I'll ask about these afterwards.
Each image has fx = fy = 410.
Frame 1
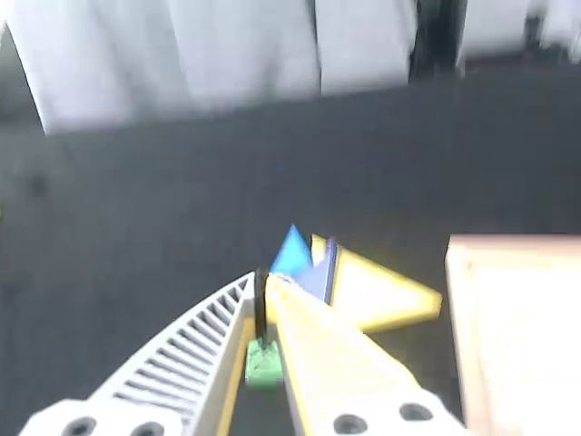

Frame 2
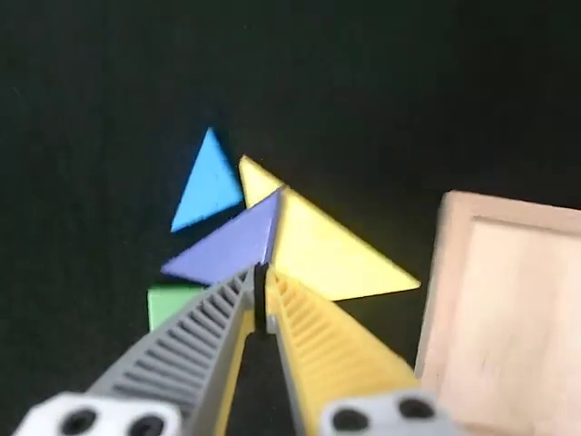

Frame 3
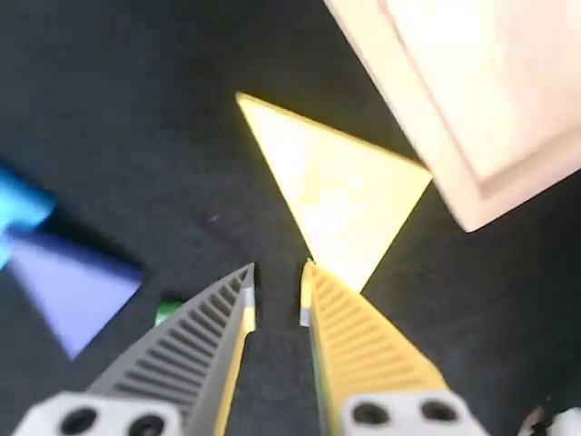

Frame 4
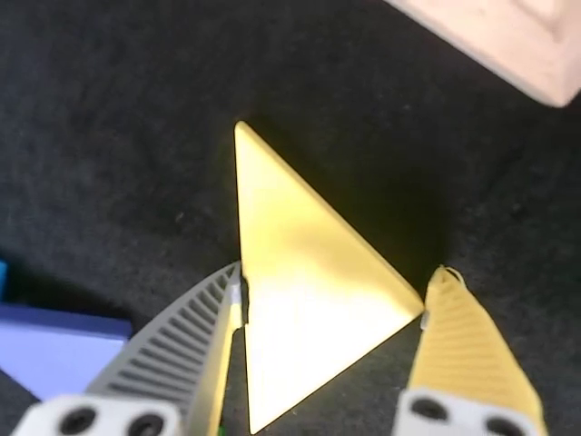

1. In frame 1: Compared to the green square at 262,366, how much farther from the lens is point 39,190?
About 7.0 inches further away.
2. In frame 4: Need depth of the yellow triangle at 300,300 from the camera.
Looks like 4.3 inches.
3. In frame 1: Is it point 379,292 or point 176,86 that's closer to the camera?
Pretty sure it's point 379,292.
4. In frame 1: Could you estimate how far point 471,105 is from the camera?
Somewhere near 15.0 inches.
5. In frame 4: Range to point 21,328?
I'd estimate 4.6 inches.
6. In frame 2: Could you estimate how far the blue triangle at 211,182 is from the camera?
About 7.1 inches from the camera.
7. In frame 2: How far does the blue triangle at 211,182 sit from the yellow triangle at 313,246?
About 2.1 inches, straight-line.
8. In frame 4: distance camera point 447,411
The depth is 2.8 inches.
